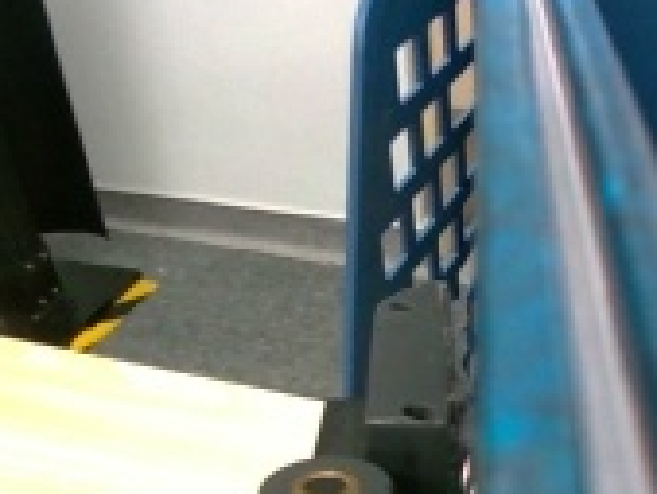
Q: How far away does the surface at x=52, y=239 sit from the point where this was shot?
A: 1.85 m
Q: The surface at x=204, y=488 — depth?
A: 0.43 m
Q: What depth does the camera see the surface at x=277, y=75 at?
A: 1.60 m
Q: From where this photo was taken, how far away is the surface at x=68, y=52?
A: 1.79 m
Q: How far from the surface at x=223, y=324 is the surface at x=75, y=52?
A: 0.64 m
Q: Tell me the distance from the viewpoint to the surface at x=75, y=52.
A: 1.78 m
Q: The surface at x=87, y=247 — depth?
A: 1.89 m
